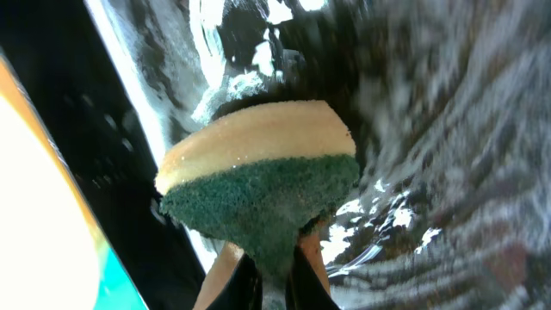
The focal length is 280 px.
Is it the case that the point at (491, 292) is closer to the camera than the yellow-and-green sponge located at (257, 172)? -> no
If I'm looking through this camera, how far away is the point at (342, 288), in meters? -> 0.140m
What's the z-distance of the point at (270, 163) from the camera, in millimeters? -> 72mm
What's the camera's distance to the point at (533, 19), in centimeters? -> 8.7cm
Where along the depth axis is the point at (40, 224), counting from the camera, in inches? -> 5.8in
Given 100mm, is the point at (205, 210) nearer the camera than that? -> yes
